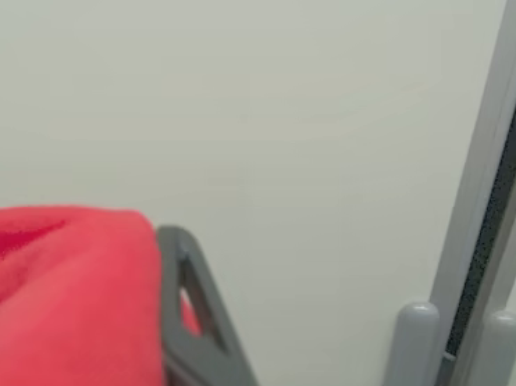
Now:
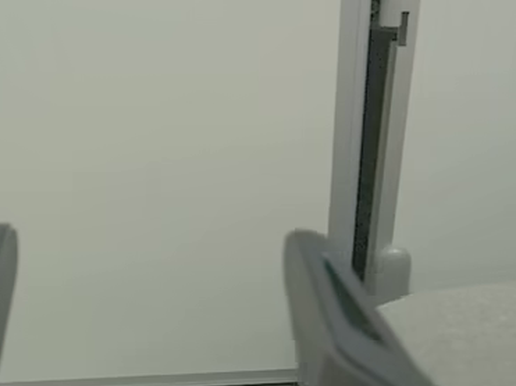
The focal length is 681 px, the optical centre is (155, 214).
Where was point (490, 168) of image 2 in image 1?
out of view
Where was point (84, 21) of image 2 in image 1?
[196, 7]
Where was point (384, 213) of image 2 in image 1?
[504, 271]
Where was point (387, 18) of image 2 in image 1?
out of view
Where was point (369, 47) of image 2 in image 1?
out of view
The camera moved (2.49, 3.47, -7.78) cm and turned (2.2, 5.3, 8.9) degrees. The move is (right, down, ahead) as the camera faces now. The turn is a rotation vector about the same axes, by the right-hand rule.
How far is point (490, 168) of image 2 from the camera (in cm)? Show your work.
In image 1: out of view, so can't triangulate
Estimated depth ≈ 72.8 cm
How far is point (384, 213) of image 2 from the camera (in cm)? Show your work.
In image 1: (504, 271)
Lens distortion: small
Without the rotation = (504, 271) rotated by (-2.2, -5.3, -8.9) degrees = (435, 247)
Shift in x = 435 - 384 = 51 px
Pixels from centre = 435 - 155 = 280 px
Depth = (focal length × move right - pixels from centre × move ahead) / shift = (681 × 2.49 - 280 × (-7.78)) / 51 = (1695.69 - (-2178.4)) / 51 = 3874.09 / 51 = 76.0 cm
